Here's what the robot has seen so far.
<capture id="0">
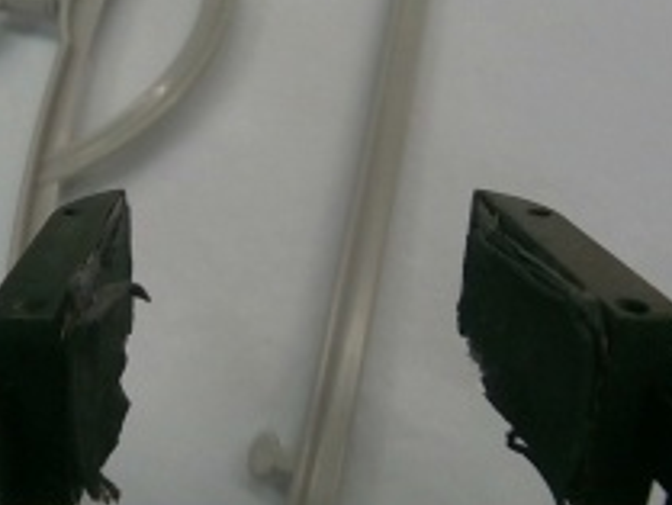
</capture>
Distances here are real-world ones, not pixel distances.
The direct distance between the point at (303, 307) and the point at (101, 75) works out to 9.6 centimeters.
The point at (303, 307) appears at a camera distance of 17.8 centimeters.
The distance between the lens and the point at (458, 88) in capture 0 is 20.0 centimeters.
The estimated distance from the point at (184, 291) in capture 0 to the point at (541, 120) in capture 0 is 10.6 centimeters.
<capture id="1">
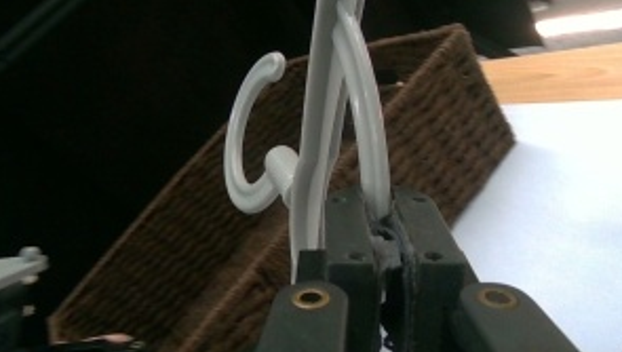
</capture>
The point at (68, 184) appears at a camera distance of 105.5 centimeters.
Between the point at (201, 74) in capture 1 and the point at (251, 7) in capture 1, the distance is 21.7 centimeters.
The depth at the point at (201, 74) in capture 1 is 115.5 centimeters.
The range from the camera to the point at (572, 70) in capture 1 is 42.2 centimeters.
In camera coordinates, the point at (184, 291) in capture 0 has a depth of 17.9 centimeters.
